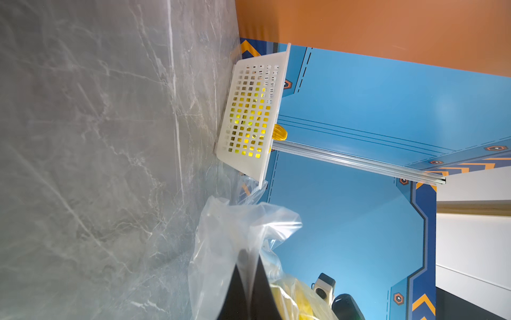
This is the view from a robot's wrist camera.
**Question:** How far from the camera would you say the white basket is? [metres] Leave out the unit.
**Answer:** 0.331

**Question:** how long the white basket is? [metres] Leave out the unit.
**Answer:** 0.212

